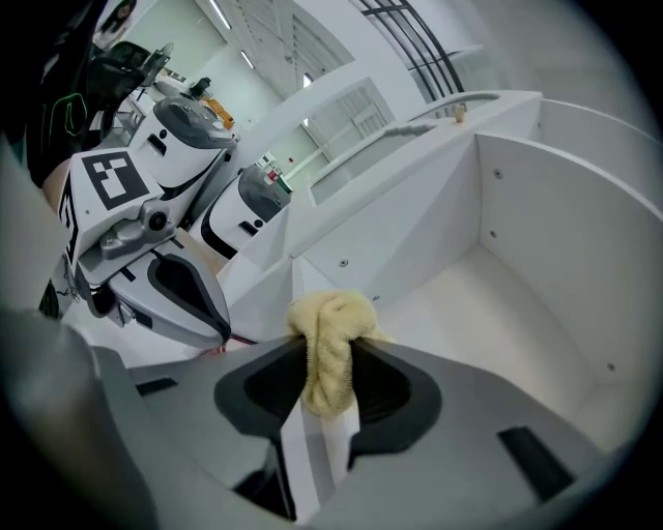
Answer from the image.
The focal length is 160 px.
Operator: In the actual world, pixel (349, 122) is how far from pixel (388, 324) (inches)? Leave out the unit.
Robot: 126
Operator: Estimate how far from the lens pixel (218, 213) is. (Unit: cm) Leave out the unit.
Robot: 80
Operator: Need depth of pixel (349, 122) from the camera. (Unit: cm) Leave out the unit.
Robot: 218
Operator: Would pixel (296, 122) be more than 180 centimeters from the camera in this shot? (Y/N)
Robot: N.
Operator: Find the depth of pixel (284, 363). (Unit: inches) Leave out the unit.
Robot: 3
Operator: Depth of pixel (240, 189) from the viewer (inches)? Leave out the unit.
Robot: 30
